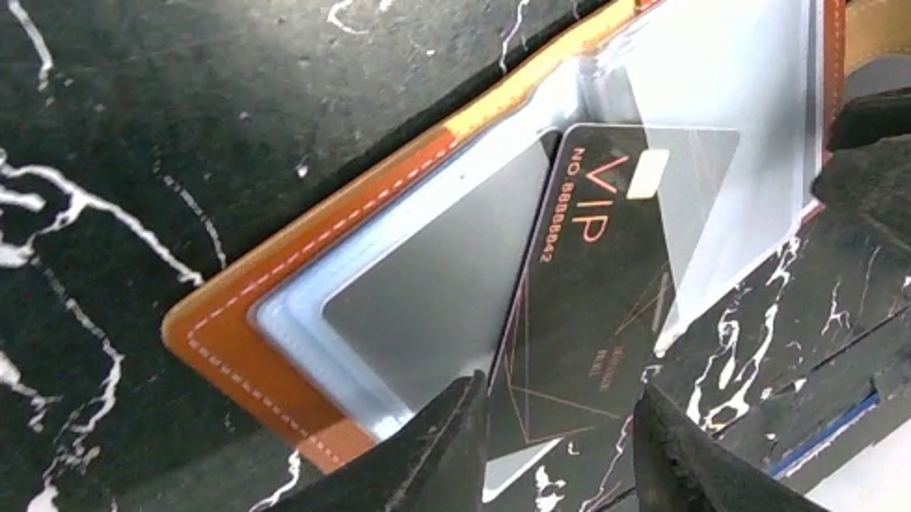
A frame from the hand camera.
Does the TCP fall short of the dark VIP card at pixel (593, 300) after 46 millimetres along its heading? Return JSON.
Answer:
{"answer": false}
